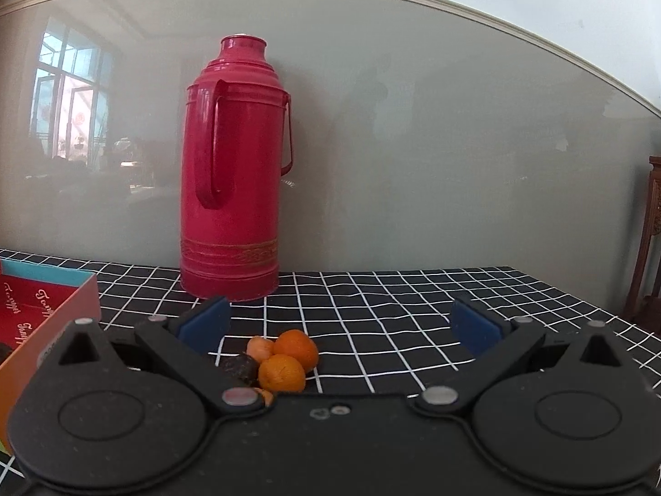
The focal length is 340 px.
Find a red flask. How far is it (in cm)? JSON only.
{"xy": [239, 101], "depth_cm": 37.7}
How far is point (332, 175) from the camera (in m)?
0.568
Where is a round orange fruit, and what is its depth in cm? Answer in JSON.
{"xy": [292, 342], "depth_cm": 27.1}
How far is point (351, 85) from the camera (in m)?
0.552
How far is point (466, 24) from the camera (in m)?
0.579
